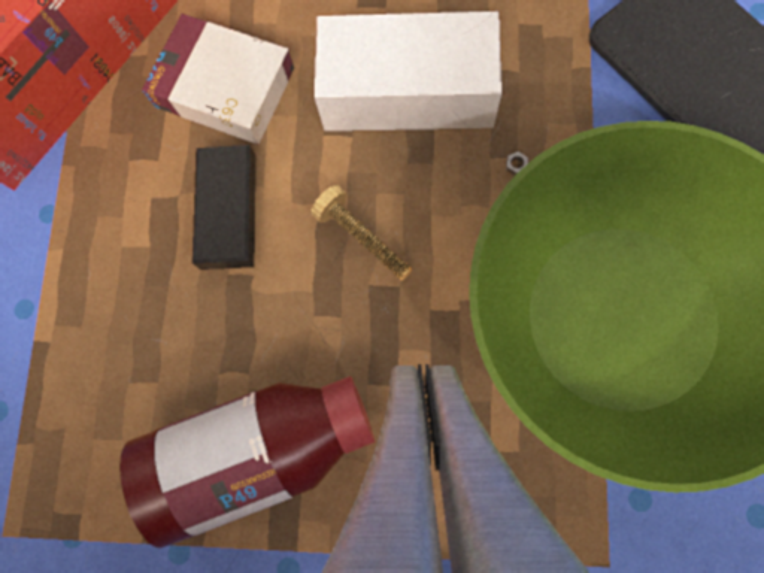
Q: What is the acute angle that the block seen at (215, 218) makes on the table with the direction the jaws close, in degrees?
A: approx. 88°
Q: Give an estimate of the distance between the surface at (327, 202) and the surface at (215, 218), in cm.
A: approx. 5.5cm
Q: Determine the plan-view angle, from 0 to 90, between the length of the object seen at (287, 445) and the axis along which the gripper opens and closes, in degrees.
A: approx. 20°
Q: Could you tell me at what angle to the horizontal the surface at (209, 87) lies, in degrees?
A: approx. 0°
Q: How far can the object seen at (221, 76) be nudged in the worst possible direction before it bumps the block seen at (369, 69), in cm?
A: approx. 1.7cm
